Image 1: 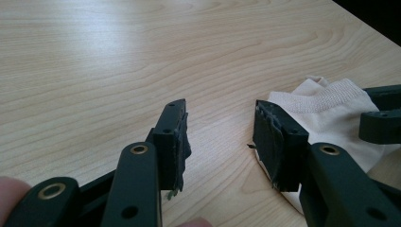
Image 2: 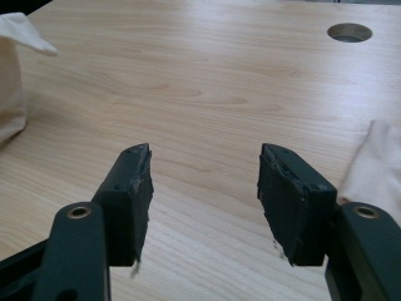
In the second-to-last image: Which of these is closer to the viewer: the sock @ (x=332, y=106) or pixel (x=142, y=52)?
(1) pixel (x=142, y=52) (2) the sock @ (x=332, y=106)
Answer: (2) the sock @ (x=332, y=106)
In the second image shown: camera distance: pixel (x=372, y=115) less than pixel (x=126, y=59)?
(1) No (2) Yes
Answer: (2) Yes
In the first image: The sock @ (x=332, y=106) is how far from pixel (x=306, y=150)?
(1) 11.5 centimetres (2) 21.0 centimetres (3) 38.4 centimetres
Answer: (1) 11.5 centimetres
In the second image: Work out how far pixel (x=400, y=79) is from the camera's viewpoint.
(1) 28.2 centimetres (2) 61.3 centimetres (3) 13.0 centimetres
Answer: (1) 28.2 centimetres
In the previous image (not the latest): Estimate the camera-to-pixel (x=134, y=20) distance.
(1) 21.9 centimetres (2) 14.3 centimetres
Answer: (1) 21.9 centimetres
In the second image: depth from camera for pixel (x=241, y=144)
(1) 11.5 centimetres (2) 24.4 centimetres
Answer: (2) 24.4 centimetres
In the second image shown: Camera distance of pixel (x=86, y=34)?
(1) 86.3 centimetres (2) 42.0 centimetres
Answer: (2) 42.0 centimetres
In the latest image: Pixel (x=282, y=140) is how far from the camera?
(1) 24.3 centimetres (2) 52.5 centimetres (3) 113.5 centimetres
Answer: (1) 24.3 centimetres
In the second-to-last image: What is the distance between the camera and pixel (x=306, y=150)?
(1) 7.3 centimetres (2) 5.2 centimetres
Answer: (1) 7.3 centimetres
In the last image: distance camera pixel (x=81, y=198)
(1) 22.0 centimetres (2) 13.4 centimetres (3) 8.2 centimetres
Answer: (1) 22.0 centimetres
